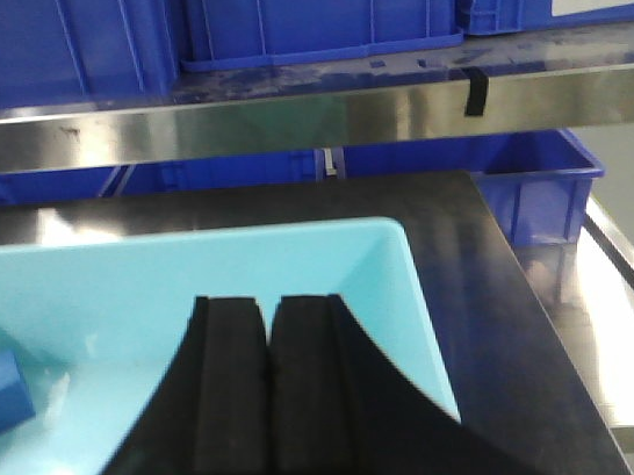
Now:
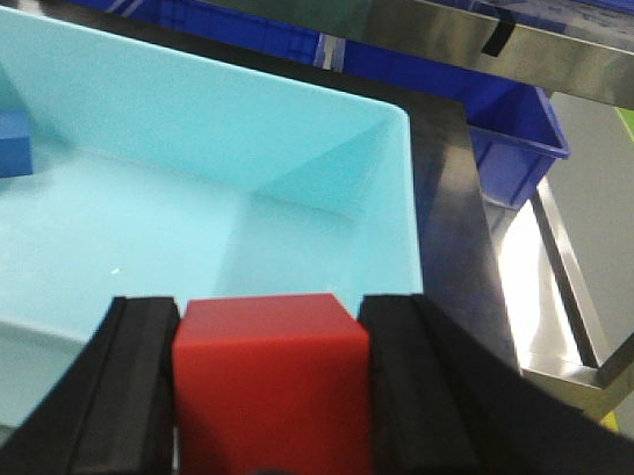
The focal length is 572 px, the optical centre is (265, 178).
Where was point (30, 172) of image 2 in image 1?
[33, 413]
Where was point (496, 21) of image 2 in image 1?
[467, 83]
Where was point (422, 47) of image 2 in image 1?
[403, 131]
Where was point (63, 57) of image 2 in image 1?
[36, 280]
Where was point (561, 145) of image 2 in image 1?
[592, 164]
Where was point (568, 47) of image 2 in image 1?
[551, 82]
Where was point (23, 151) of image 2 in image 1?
[19, 396]
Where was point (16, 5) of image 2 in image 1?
[1, 223]
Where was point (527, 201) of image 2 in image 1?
[582, 229]
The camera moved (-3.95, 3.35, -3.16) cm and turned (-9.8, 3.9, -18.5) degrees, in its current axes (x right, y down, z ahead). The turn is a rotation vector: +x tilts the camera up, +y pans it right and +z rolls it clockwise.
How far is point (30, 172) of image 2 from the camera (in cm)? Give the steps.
Match in image 1: (33, 413)
Lens distortion: small
Corrected for the turn = (33, 413) rotated by (9.8, -3.9, 18.5) degrees = (-49, 223)
Parallax in x = -49 - 30 = -79 px
Pixels from centre = -49 - 265 = -314 px
Depth = (focal length * move right - pixels from centre * move ahead) / parallax = (572 * (-3.95) - (-314) * (-3.16)) / (-79) = (-2259.4 - 992.24) / (-79) = -3251.64 / (-79) = 41.2 cm
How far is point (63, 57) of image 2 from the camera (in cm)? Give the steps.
Match in image 1: (36, 280)
Lens distortion: small
Corrected for the turn = (36, 280) rotated by (9.8, -3.9, 18.5) degrees = (-14, 98)
Parallax in x = -14 - 63 = -77 px
Pixels from centre = -14 - 265 = -279 px
Depth = (focal length * move right - pixels from centre * move ahead) / parallax = (572 * (-3.95) - (-279) * (-3.16)) / (-77) = (-2259.4 - 881.64) / (-77) = -3141.04 / (-77) = 40.8 cm
